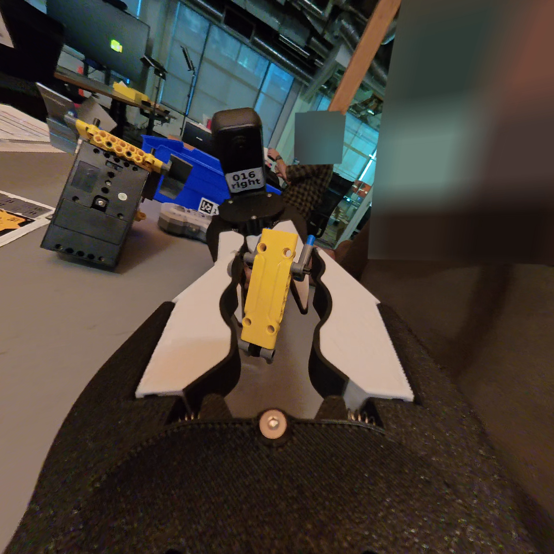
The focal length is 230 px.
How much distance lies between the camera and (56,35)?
1.405 m

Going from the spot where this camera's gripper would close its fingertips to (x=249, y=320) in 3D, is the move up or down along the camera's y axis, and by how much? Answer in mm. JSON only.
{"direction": "down", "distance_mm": 42}

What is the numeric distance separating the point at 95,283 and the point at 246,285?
14.4 cm

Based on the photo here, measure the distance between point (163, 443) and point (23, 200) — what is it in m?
0.377

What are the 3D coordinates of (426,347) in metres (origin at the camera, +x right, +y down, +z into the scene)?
(0.147, 0.069, 0.228)

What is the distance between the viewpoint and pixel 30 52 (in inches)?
53.49

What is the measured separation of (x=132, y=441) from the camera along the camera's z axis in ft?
0.172

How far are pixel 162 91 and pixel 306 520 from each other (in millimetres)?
6756

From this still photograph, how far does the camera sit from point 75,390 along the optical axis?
5.65 inches

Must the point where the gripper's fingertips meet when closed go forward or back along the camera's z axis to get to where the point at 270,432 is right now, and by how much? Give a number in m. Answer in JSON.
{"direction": "back", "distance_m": 0.101}

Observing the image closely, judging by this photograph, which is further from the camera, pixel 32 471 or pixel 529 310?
pixel 529 310

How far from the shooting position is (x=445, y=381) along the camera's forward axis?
6.5cm

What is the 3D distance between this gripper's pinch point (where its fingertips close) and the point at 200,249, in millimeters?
253

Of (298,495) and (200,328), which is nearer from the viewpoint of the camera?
(298,495)

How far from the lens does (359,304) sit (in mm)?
92

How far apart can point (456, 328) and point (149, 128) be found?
190.39 inches

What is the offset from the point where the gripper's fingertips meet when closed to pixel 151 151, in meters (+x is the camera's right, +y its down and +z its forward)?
(-0.208, -0.194, 0.234)

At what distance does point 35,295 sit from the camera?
0.601ft

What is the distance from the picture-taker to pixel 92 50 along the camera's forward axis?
364.0 centimetres

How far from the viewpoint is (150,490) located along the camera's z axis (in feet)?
0.139

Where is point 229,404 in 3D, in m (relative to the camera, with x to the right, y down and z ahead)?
(-0.037, 0.099, 0.180)

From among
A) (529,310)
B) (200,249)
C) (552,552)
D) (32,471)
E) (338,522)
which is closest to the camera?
(338,522)

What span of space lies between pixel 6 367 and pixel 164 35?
7054 millimetres

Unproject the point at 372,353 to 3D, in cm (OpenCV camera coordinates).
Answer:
(3.0, 2.4, 7.3)

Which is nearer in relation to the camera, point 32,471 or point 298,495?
point 298,495

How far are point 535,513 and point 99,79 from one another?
20.860ft

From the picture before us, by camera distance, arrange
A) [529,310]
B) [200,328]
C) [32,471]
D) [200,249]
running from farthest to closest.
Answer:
[200,249] → [529,310] → [32,471] → [200,328]
